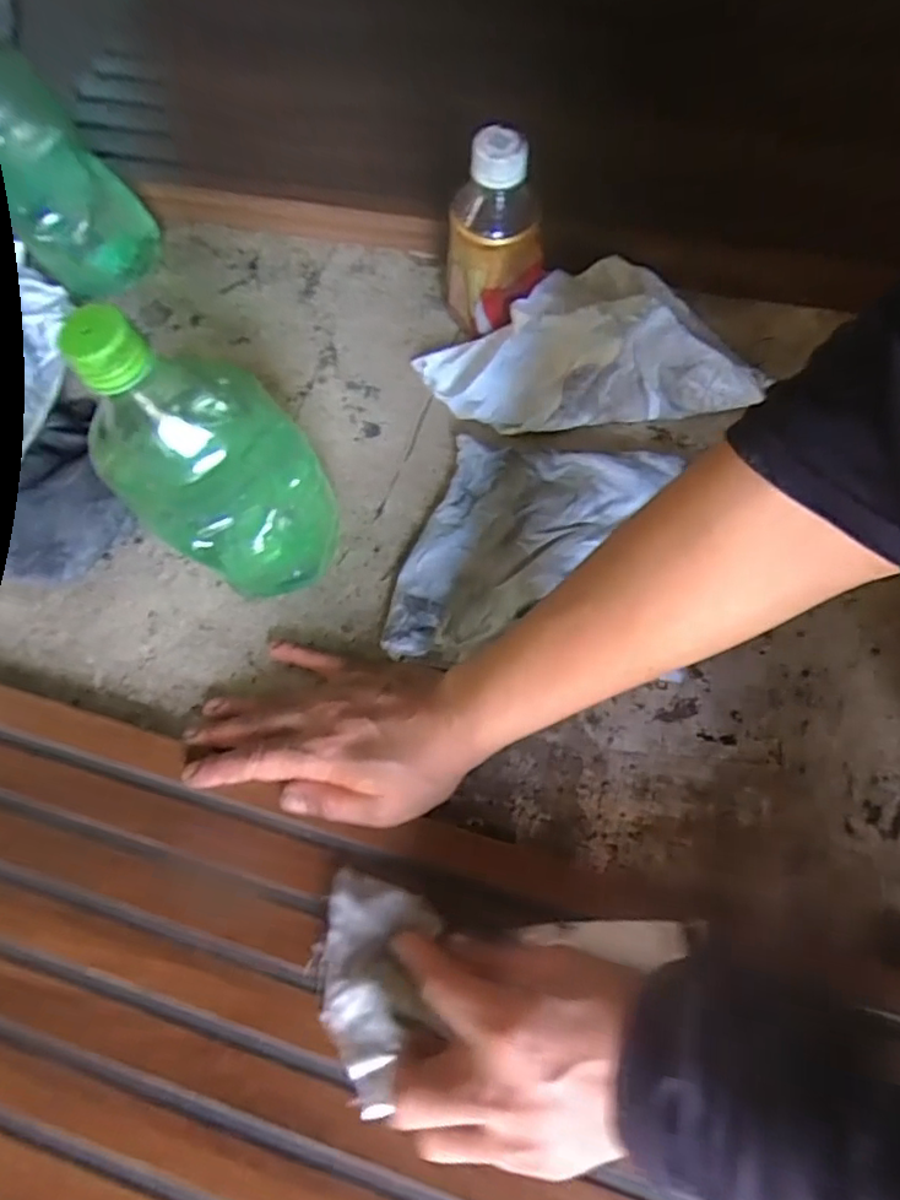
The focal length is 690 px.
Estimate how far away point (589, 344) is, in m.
0.436
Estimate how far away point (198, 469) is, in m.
0.317
